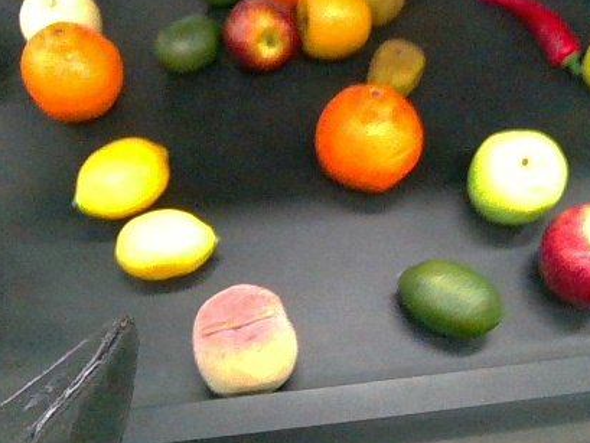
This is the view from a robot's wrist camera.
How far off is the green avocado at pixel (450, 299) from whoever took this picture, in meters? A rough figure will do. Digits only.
0.41
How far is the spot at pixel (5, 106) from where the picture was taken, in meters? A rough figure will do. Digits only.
0.60
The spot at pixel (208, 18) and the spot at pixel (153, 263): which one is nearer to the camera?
spot at pixel (153, 263)
